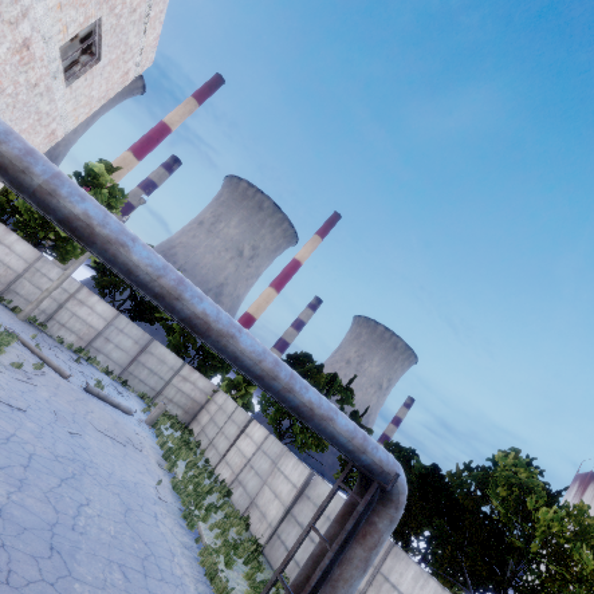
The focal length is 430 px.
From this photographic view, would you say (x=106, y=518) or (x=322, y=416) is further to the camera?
(x=106, y=518)

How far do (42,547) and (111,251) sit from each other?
21.4 ft

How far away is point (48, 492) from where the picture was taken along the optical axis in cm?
1104

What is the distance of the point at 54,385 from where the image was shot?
2000 centimetres

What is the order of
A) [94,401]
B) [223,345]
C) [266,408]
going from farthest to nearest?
[266,408] > [94,401] > [223,345]

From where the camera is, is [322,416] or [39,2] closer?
[322,416]

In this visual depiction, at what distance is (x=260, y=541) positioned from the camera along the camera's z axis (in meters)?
18.3

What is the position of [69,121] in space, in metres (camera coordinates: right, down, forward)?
(-7.87, -6.16, 16.51)

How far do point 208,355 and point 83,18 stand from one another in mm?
28485

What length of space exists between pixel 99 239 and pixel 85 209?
1.36 feet

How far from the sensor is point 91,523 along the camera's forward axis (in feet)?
36.1

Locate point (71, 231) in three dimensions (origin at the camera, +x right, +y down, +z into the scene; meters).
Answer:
(-2.97, -0.86, 6.25)

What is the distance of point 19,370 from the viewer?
717 inches

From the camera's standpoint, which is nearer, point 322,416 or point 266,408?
point 322,416

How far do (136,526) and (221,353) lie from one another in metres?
8.32

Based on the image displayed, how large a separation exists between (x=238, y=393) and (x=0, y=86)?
27.2m

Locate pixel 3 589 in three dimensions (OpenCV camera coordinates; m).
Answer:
(-4.55, 4.64, 7.28)

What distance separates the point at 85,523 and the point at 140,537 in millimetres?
1812

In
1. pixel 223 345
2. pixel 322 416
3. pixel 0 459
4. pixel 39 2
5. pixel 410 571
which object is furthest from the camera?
pixel 410 571

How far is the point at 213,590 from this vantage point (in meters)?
11.8

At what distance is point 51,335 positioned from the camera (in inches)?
1197

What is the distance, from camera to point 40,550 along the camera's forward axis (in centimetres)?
878

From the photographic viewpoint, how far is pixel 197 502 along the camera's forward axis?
17.4m
